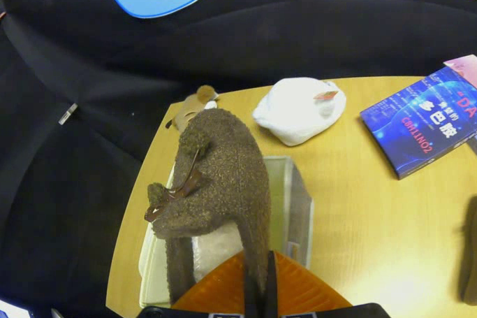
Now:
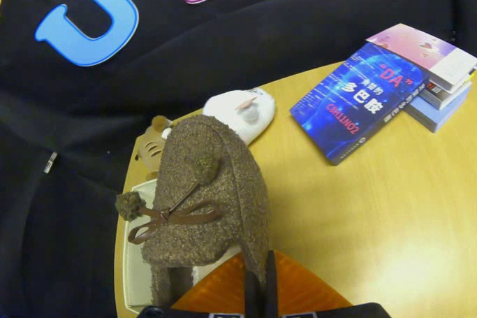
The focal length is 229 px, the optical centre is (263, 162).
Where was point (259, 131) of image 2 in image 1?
[325, 127]
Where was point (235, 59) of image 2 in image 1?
[306, 46]
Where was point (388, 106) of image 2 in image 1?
[461, 134]
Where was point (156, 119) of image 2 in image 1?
[203, 89]
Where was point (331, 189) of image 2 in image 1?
[390, 201]
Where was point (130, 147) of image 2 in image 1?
[160, 113]
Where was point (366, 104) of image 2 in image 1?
[441, 126]
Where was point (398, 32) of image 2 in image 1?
[472, 63]
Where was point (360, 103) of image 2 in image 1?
[436, 124]
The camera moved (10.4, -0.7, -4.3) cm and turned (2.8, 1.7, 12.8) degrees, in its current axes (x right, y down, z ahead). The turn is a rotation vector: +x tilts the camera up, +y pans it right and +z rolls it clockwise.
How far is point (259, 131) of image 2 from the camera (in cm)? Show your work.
Same point in image 1: (325, 127)
Lens distortion: too large to triangulate
Depth ~ 49.7 cm
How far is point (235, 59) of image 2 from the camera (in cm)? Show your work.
Same point in image 1: (306, 46)
Lens distortion: too large to triangulate
Depth ~ 61.6 cm
